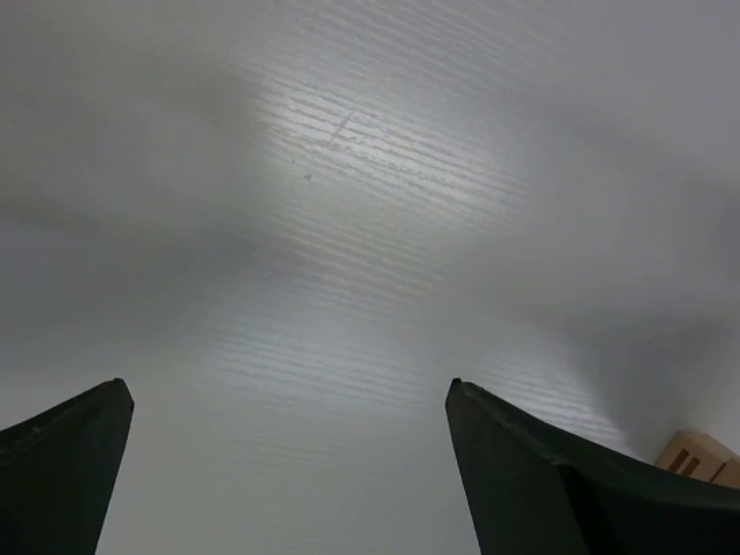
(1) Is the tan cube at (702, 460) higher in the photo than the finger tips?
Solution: No.
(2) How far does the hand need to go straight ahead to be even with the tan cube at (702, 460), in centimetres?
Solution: Looks like 5.3cm.
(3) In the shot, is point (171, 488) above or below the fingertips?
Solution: Point (171, 488) appears below the fingertips in the shot.
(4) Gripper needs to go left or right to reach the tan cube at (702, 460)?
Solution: I'd say right.
